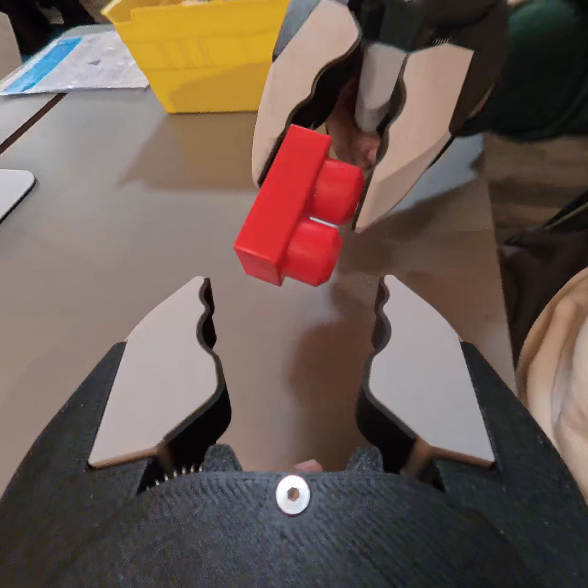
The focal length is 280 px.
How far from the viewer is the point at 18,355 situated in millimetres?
222

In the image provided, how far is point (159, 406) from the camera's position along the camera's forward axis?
0.228 feet

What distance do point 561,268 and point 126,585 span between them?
1.169ft

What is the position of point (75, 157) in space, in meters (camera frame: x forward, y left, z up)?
(0.359, 0.268, 0.168)

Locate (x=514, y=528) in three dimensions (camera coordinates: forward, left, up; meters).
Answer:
(0.047, -0.038, -0.040)

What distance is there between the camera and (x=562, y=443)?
183 mm

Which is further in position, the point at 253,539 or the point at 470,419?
the point at 470,419

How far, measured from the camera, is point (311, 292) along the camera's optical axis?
221 mm

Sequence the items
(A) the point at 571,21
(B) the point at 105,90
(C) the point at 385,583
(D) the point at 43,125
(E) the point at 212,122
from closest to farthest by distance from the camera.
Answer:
1. (C) the point at 385,583
2. (A) the point at 571,21
3. (E) the point at 212,122
4. (D) the point at 43,125
5. (B) the point at 105,90

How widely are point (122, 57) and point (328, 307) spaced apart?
0.594 metres

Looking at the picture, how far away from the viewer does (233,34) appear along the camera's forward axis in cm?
28.9

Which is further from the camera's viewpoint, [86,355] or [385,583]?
[86,355]

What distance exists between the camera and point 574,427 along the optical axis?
17.9cm

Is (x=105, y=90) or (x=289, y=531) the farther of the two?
(x=105, y=90)

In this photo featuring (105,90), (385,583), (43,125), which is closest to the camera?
(385,583)

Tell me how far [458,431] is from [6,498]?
0.091 meters

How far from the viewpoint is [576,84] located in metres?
0.206

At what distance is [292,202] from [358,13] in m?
0.113

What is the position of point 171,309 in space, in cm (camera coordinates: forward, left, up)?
(10.4, 4.4, -0.6)

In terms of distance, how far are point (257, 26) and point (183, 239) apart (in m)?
0.216

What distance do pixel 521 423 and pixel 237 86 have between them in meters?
0.400

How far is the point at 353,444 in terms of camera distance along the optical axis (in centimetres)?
16.4

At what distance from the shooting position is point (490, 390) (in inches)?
2.83
